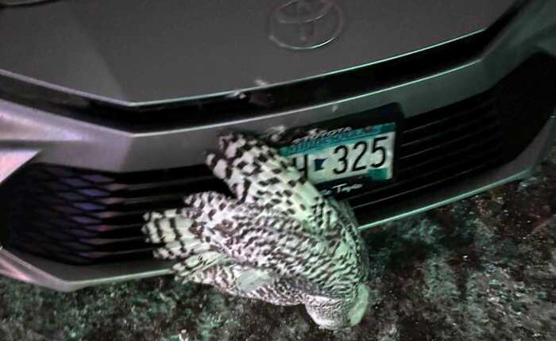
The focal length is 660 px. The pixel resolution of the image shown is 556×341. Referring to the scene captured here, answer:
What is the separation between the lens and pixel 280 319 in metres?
1.23

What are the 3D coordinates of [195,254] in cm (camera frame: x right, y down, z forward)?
(-13, 13, 100)

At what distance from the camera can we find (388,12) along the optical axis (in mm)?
885

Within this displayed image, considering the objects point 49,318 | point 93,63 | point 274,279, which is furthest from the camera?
point 49,318

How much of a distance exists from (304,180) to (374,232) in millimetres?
450

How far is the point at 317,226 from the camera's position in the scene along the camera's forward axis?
0.93m

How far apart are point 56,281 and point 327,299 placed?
437 millimetres

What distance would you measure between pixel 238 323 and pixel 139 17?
613 millimetres

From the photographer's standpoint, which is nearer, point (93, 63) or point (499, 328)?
point (93, 63)

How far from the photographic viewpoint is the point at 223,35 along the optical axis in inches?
34.2

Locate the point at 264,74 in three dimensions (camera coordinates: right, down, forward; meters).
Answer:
(-0.02, -0.12, 0.85)

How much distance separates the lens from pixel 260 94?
854 mm

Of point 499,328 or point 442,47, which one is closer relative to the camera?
point 442,47

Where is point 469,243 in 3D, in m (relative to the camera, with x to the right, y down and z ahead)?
(0.38, 0.14, 1.29)

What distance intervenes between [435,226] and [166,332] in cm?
57

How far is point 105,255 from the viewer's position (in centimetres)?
105

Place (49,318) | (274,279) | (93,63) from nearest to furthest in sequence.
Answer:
1. (93,63)
2. (274,279)
3. (49,318)

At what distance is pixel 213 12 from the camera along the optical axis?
89 centimetres

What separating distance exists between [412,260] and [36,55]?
30.9 inches

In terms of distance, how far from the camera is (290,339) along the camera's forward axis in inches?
47.5

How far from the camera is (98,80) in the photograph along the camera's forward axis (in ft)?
2.74

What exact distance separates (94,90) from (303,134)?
28cm
